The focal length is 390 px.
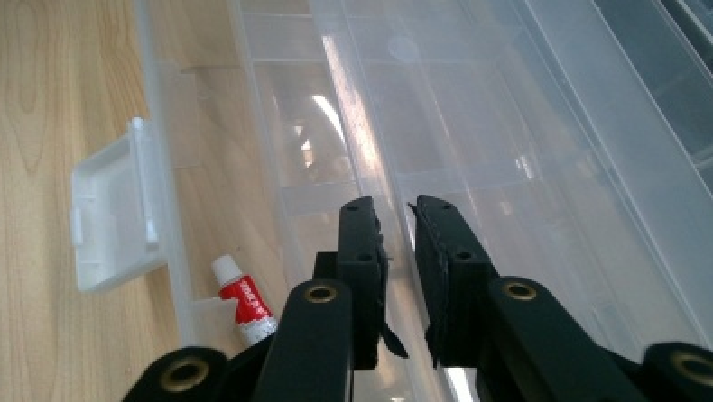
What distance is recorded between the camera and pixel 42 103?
269 millimetres

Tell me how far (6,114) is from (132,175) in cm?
14.6

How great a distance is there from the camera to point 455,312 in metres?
0.078

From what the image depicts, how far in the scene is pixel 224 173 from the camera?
0.285 m

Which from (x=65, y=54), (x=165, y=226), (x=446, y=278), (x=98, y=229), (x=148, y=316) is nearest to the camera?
(x=446, y=278)

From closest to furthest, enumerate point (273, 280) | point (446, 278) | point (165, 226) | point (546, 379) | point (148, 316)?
point (546, 379)
point (446, 278)
point (165, 226)
point (148, 316)
point (273, 280)

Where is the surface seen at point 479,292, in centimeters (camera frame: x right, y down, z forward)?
(2.4, 1.8, 7.5)

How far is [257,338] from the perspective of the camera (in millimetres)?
228

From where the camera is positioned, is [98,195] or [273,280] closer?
[98,195]

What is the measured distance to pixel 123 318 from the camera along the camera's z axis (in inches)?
8.96

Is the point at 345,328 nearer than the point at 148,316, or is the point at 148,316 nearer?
the point at 345,328

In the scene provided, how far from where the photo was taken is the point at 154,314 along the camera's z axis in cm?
23.3

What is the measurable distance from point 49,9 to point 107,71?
2.78 inches

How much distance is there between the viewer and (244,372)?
0.064m

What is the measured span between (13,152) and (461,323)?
298 millimetres

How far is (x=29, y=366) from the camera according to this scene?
0.205 m

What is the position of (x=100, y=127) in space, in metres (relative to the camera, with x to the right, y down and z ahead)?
(-0.177, -0.051, 0.273)

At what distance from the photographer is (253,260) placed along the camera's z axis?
0.868 ft

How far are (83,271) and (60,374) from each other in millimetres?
73

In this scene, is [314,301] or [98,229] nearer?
[314,301]

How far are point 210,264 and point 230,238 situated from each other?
2.1cm

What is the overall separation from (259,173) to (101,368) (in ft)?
0.500

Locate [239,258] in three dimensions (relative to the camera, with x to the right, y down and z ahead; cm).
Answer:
(-7.8, 3.8, 26.2)
